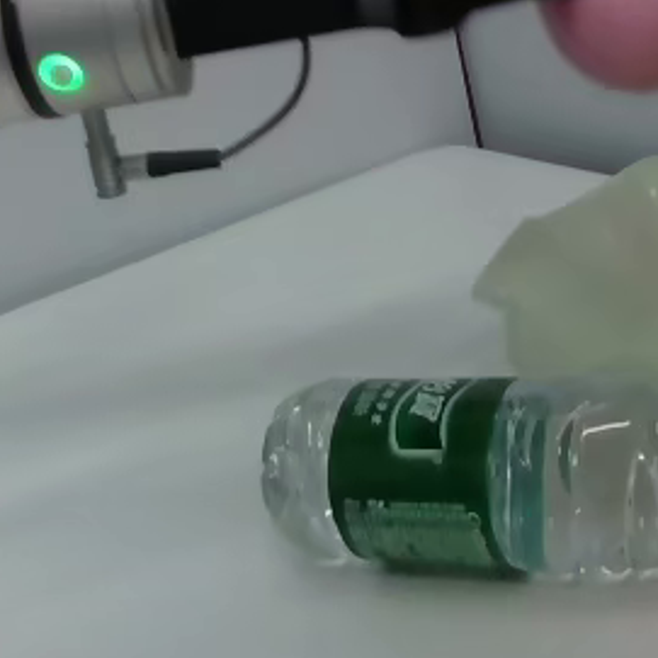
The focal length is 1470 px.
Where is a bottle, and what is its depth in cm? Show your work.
Location: (596, 477)
Edge pixels: (568, 379), (568, 579)
Apparent size = 579 - 379 = 200 px
Real size ~ 5.8 cm
Depth = focal length * real size / apparent size = 1470 * 5.8 / 200 = 42.6 cm
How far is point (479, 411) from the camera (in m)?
0.432
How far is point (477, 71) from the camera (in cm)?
90.1
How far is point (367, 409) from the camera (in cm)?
45.4
